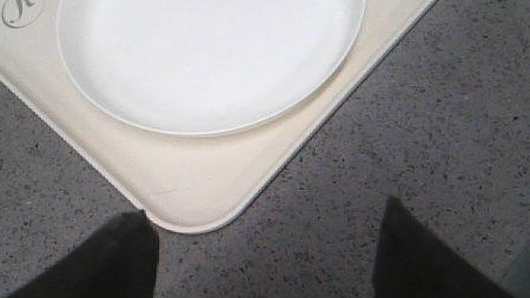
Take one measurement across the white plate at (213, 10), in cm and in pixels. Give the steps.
Physical span ≈ 18.3 cm
Edge pixels: (59, 11), (363, 11)
Apparent span = 363 - 59 = 304 px
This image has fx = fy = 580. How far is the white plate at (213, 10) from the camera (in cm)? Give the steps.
Depth = focal length · physical span / apparent span = 580 · 18.3 / 304 = 34.9 cm
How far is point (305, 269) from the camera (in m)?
0.282
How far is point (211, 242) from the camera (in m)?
0.294
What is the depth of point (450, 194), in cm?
29.2
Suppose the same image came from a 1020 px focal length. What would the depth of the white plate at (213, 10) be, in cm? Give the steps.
Depth = focal length · physical span / apparent span = 1020 · 18.3 / 304 = 61.4 cm
